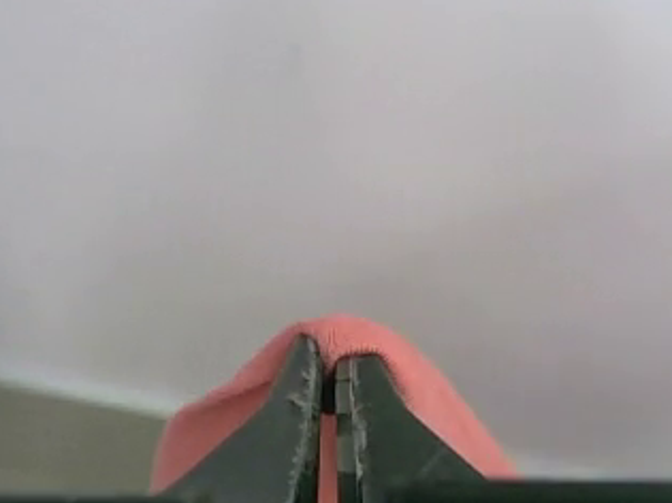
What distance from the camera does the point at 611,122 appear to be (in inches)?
19.55

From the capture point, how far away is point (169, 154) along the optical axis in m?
0.546

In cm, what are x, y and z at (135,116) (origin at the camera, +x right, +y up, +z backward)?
(-12.5, 8.5, -52.8)

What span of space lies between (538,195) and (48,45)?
1.038 ft

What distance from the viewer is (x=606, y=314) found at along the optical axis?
0.614 m

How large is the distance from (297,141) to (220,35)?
0.084 meters

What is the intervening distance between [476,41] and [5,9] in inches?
10.61

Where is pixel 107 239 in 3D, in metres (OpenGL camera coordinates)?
(-0.165, 0.008, -0.609)

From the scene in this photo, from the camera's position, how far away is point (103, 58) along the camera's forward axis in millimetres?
499

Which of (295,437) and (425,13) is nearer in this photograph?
(295,437)

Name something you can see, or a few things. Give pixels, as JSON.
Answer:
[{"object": "pink hem", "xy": [359, 346]}]

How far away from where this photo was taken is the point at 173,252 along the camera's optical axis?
0.611m

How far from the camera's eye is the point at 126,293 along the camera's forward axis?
0.647m

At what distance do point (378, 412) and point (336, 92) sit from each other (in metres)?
0.412

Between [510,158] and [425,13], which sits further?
[510,158]

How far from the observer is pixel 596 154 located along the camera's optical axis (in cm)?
51.4

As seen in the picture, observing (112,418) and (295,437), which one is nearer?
(295,437)

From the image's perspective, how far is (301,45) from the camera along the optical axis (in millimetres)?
480
